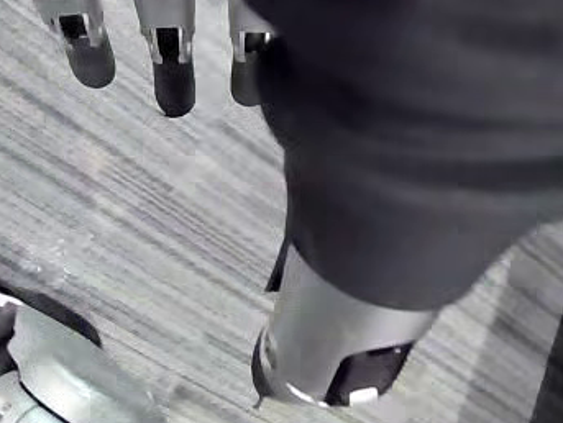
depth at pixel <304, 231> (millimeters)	78
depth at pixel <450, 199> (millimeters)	64
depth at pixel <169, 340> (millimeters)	624
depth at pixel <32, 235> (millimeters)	552
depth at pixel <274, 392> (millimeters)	110
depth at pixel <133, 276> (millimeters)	602
